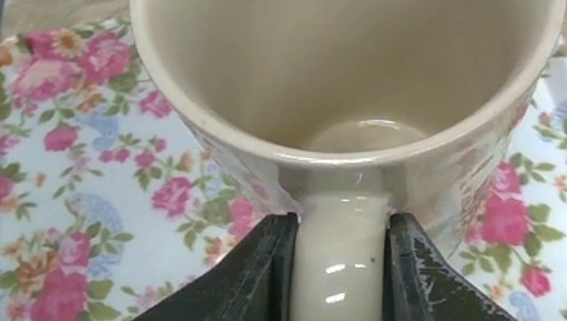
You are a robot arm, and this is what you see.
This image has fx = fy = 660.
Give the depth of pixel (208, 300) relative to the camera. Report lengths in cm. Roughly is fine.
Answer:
~10 centimetres.
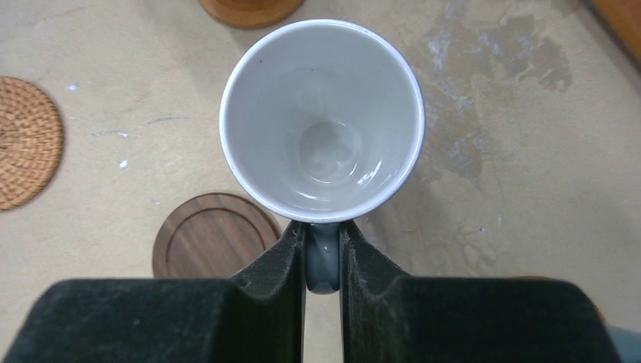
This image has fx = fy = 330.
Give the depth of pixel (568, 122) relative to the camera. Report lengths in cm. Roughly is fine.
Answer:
~21 centimetres.
